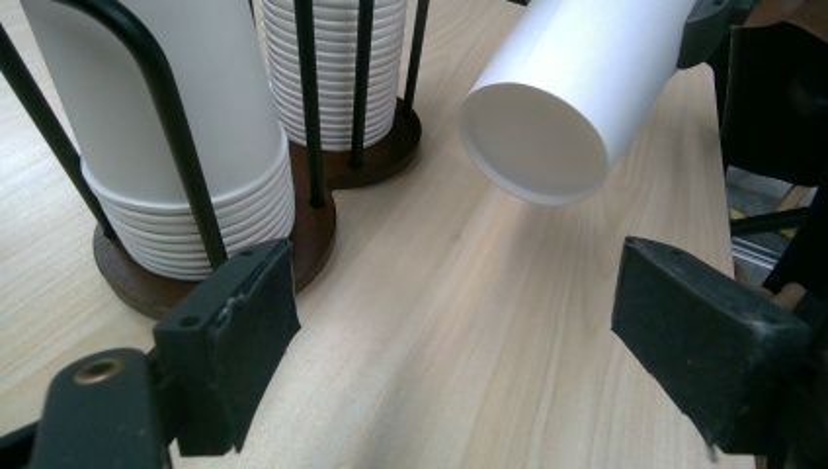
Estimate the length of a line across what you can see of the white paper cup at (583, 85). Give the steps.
Physical size ≈ 5.3 cm
Opposite edges: (508, 38), (641, 121)
Size in pixels = √((641 − 508)² + (121 − 38)²) = 157 px
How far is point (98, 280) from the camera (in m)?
0.185
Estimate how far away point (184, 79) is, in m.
0.123
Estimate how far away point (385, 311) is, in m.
0.194
